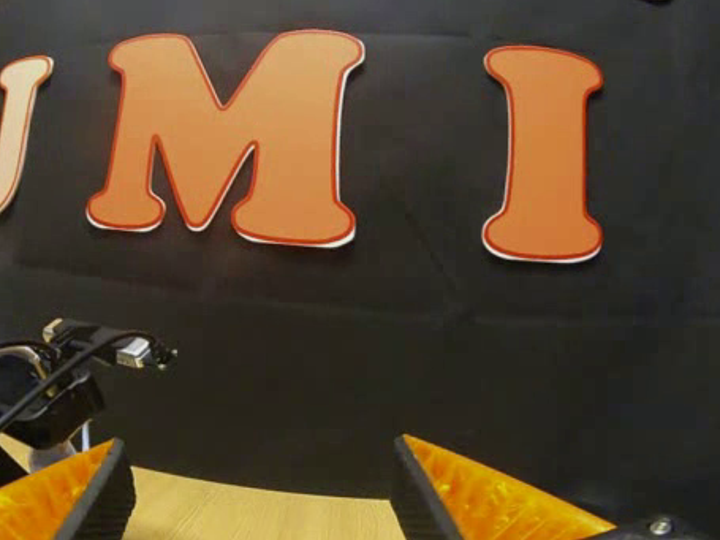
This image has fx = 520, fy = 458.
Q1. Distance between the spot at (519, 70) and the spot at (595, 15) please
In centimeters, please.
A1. 16.0 cm

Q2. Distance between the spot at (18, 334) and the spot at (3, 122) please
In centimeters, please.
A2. 38.7 cm

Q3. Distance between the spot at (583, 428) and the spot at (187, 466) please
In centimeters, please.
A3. 49.5 cm

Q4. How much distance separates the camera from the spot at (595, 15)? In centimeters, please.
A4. 53.1 cm

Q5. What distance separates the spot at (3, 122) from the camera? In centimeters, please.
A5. 62.6 cm

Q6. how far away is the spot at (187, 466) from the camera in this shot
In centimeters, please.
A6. 59.0 cm

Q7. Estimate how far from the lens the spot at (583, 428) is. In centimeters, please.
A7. 54.2 cm

